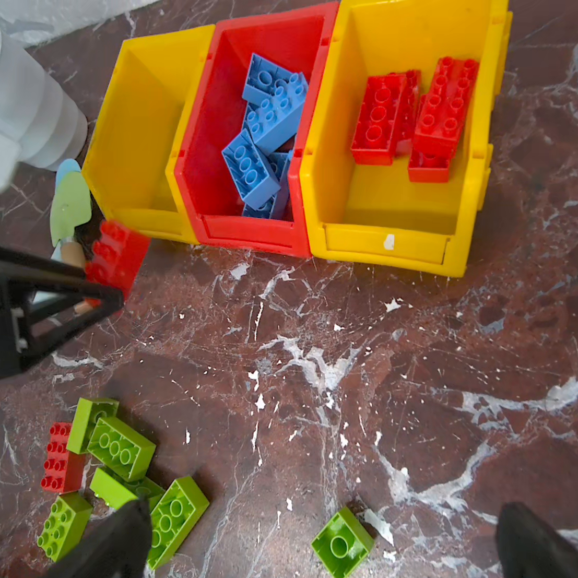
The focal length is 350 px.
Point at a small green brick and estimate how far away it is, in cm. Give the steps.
Location: (343, 542)
Edge pixels: (324, 565), (361, 524)
Size in pixels = √((361 - 324)² + (565 - 524)²) = 55 px
Physical size ≈ 3.7 cm
Depth = focal length · physical size / size in pixels = 350 · 3.7 / 55 = 23.5 cm
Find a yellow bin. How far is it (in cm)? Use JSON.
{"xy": [410, 210], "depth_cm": 30.0}
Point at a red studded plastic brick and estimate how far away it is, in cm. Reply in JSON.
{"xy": [448, 98], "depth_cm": 26.2}
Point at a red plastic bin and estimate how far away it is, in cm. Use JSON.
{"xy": [291, 37], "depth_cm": 30.4}
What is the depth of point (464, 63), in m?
0.259
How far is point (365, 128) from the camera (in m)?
0.288
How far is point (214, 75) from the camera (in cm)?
31.5
